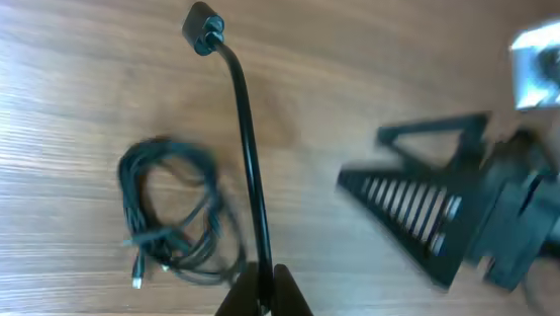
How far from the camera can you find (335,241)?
379 millimetres

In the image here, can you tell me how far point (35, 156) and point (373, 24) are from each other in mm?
361

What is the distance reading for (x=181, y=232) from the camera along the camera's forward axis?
0.311 metres

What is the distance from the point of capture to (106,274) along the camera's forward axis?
0.289m

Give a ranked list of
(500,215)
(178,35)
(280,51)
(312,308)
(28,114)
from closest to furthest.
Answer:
(500,215) → (28,114) → (178,35) → (280,51) → (312,308)

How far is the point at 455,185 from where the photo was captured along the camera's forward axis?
15.7cm

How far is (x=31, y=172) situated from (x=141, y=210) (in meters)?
0.092

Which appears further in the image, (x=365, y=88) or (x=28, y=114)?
(x=365, y=88)

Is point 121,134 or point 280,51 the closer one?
point 121,134

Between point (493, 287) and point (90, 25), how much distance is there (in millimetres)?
609

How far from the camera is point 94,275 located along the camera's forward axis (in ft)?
0.935

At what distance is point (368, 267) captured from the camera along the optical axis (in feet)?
1.313

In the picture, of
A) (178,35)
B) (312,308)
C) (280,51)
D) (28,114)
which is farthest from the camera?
(312,308)

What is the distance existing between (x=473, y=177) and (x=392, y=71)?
0.266 m

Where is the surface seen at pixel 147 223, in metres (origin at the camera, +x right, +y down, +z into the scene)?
(-0.123, 0.061, 0.299)

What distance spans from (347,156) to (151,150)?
21.0 cm

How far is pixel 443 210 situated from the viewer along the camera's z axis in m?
0.165

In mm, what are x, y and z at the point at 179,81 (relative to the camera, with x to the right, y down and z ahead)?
(-93, -70, 301)

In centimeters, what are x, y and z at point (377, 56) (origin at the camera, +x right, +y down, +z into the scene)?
(11.2, -11.7, 38.2)

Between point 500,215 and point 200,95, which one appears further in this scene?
point 200,95

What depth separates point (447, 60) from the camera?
423mm

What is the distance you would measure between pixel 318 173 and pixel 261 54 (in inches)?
5.52

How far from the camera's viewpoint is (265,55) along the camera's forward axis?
33.1 cm
